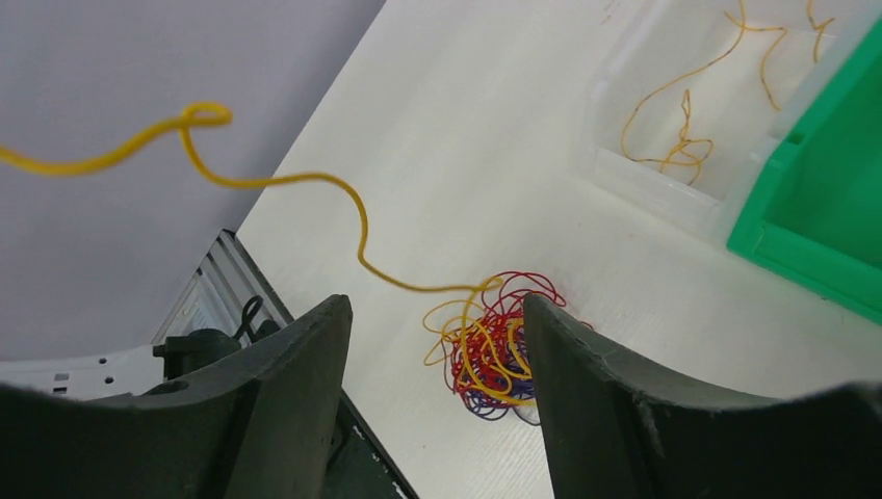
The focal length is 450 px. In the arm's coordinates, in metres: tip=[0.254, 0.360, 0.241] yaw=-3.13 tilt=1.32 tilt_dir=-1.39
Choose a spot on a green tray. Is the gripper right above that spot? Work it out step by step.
Green tray: at (798, 197)
Going straight down, the gripper lands at: (607, 372)
Offset right in the image ≈ 0.137 m
Offset up in the image ≈ 0.099 m
Image right, in the arm's axes = (cos(yaw), sin(yaw)) = (cos(-3.13), sin(-3.13)) = (-1.000, -0.012)
Image up, in the arm's axes = (-sin(yaw), cos(yaw)) = (0.012, -1.000)
Move = offset right × image right + offset up × image up = 0.137 × (-1.000, -0.012) + 0.099 × (0.012, -1.000) = (-0.136, -0.101) m
Target = tip + move = (0.254, 0.360) + (-0.136, -0.101) = (0.118, 0.259) m
Distance to move = √((-0.136)² + (-0.101)²) = 0.169 m
Lined up (within 0.02 m)? 0.169 ≥ 0.02, so no
